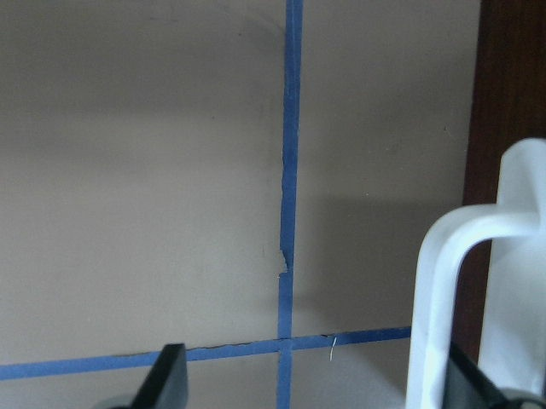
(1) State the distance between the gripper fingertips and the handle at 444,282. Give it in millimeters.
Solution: 61
